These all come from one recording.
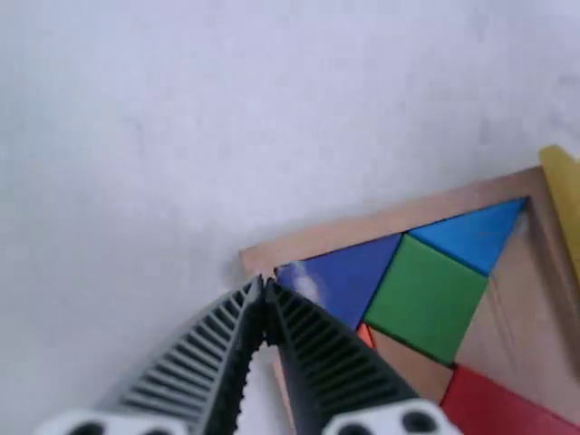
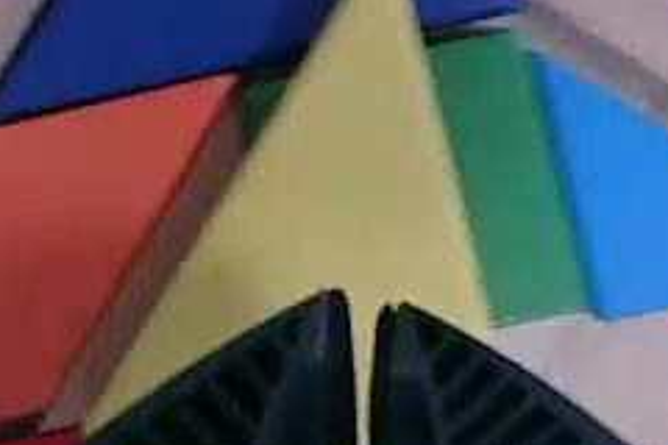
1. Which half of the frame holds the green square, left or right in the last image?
Right
